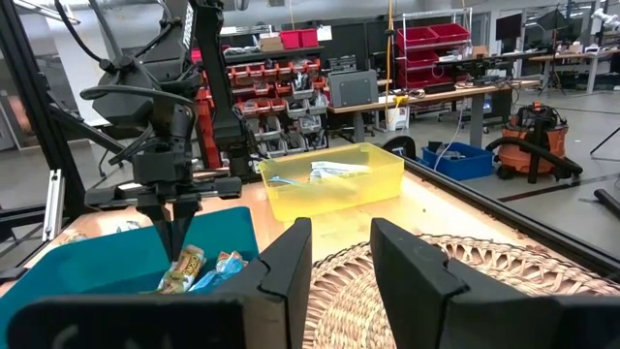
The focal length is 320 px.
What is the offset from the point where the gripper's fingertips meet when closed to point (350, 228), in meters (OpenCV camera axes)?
(0.053, 0.065, 0.393)

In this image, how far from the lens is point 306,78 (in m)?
2.475

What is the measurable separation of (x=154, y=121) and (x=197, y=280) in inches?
8.16

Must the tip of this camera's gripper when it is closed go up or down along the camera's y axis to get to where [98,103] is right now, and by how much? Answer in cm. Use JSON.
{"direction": "up", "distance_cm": 9.6}

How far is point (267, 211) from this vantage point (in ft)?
1.986

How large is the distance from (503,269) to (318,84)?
2.323 metres

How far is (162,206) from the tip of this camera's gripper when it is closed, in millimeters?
343

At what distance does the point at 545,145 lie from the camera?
8.438ft

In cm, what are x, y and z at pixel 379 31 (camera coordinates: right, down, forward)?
(94.7, -198.7, 431.4)

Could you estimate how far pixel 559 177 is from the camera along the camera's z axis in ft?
8.568

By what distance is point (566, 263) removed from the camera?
1.183ft

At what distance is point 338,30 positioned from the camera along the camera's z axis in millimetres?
4155

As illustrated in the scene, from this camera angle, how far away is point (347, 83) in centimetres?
241.4

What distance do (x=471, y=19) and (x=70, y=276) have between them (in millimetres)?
5479

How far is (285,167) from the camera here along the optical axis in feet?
2.224

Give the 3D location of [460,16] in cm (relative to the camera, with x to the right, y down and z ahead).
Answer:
(215.4, -227.8, 447.2)

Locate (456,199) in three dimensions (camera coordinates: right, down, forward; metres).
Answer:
(0.261, 0.042, 0.560)

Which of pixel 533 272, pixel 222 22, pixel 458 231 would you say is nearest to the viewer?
pixel 533 272

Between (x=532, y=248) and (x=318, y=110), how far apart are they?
223.6 cm

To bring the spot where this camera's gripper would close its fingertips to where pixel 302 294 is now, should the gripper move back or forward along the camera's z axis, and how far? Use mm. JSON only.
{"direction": "back", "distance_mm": 29}

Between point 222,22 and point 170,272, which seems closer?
point 170,272

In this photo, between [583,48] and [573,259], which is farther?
[583,48]

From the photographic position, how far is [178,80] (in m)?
0.401

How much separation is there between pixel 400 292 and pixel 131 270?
0.453 metres

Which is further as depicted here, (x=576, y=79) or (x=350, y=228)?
(x=576, y=79)

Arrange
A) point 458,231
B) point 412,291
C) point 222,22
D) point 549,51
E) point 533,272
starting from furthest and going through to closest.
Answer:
point 549,51 → point 222,22 → point 458,231 → point 533,272 → point 412,291

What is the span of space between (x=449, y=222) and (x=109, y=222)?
0.644 m
